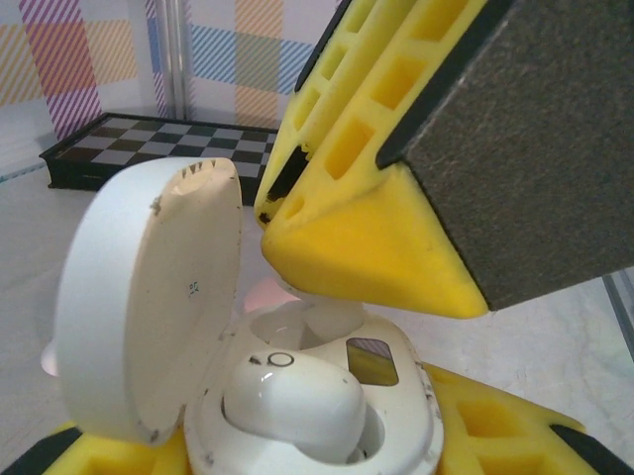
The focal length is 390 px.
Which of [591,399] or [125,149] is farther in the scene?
[125,149]

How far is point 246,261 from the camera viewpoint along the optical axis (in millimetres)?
400

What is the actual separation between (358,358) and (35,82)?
0.624 meters

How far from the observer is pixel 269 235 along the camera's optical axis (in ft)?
0.239

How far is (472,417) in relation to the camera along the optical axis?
0.215 feet

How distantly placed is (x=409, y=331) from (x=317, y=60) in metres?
0.290

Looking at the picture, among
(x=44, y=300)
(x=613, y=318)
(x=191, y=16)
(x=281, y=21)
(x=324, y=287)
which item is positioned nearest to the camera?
(x=324, y=287)

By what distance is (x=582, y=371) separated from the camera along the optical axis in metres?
0.322

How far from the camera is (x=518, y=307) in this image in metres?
0.383

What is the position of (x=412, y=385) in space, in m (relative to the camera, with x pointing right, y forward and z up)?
(0.016, 0.061, -0.023)

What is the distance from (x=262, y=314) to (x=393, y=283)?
0.033 m

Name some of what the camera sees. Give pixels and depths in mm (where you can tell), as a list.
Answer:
- seated earbud [288, 401]: 51 mm
- lid [149, 297]
- charging case [422, 411]: 55 mm

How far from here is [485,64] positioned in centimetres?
4.0

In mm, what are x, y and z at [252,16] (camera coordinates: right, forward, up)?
(-99, 642, 371)

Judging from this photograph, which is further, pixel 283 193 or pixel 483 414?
pixel 283 193

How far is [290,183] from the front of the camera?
8.5 cm

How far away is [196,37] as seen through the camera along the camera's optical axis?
2.281 feet

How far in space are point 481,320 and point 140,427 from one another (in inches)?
14.55
